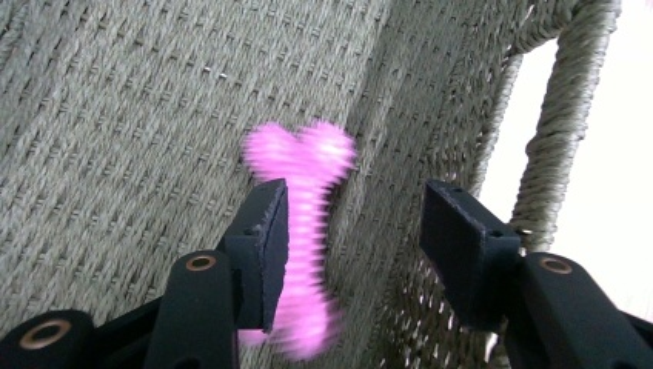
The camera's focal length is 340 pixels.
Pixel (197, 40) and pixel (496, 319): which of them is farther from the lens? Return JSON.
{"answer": "pixel (197, 40)"}
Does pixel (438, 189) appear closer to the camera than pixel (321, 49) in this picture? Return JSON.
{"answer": true}
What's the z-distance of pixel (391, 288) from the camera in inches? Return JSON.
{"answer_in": 8.0}
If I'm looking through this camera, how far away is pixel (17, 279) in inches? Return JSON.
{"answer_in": 7.0}
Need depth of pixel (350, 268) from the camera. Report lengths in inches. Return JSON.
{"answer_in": 8.1}
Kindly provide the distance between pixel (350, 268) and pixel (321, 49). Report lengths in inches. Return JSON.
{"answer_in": 5.4}
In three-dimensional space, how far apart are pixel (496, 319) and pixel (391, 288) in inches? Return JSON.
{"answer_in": 5.2}
